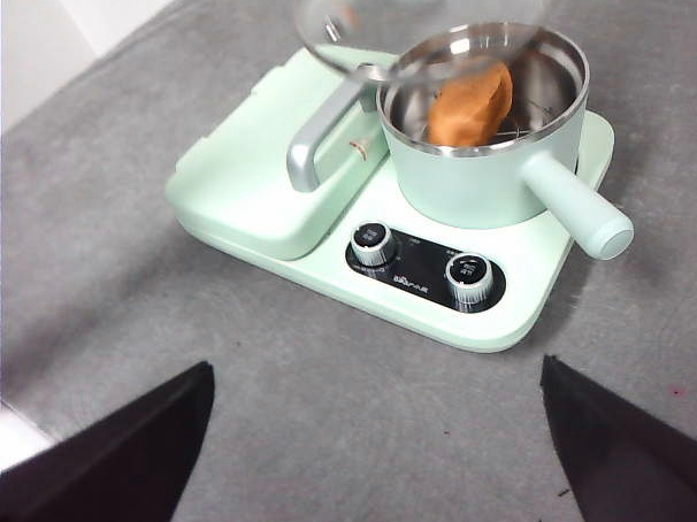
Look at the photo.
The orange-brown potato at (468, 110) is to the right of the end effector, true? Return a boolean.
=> true
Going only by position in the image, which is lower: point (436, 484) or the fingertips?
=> point (436, 484)
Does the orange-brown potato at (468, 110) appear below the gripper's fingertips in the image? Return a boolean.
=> false
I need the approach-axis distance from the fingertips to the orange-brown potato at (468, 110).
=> 30.4cm
